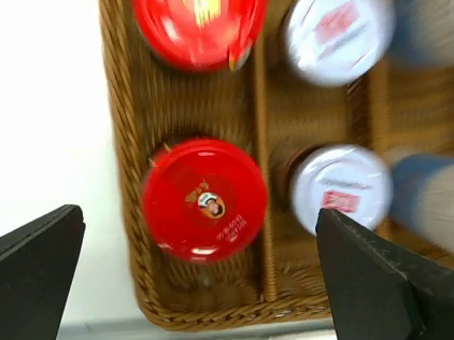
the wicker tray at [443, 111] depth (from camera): 14.3 inches.
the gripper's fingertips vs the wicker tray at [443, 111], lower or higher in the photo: Lower.
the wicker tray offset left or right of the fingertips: 8.0 inches right.
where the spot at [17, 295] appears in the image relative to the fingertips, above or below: Below.
